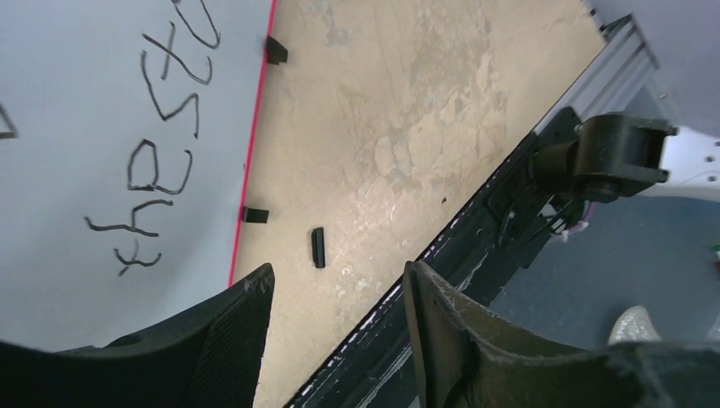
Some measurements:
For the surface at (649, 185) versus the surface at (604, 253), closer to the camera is the surface at (649, 185).
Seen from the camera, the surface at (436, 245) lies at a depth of four hundred thirty-seven millimetres.
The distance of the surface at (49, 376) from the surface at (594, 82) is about six hundred forty-four millimetres.
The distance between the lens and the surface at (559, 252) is five hundred three millimetres.
